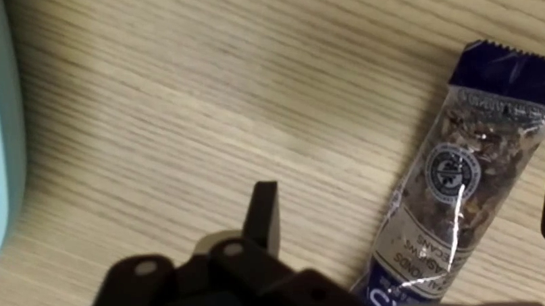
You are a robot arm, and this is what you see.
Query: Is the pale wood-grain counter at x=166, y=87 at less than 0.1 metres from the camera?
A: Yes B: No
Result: B
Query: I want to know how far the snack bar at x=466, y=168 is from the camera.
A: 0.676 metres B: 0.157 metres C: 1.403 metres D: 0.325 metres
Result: B
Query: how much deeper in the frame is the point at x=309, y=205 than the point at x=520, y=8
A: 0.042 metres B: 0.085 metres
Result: A
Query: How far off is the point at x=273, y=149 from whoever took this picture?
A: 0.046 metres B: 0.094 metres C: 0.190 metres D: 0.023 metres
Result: C
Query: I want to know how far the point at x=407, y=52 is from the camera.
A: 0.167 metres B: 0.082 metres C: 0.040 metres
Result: A
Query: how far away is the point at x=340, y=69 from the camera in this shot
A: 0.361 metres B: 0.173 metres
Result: B
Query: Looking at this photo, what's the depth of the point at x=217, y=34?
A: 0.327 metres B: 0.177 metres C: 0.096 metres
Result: B
